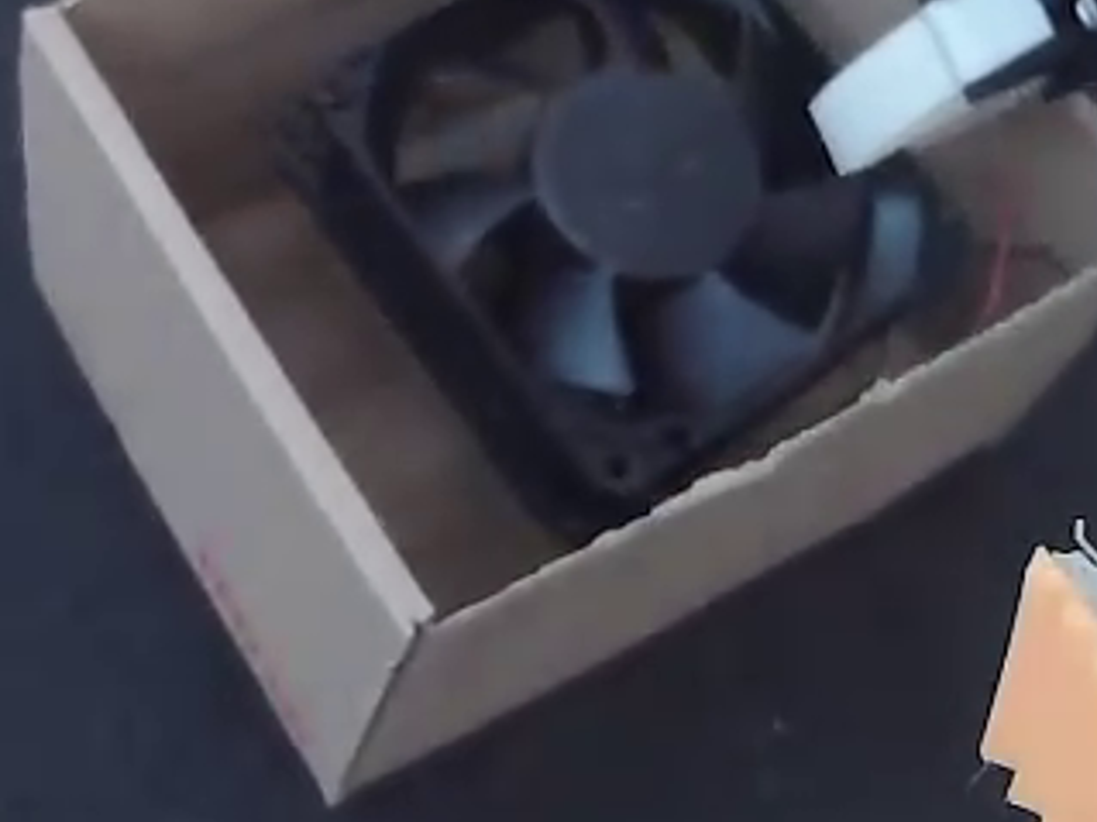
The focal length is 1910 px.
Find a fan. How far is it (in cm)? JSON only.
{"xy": [644, 201], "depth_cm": 32.4}
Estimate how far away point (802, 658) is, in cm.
36.9
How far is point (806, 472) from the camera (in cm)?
31.3
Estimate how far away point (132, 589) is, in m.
0.36
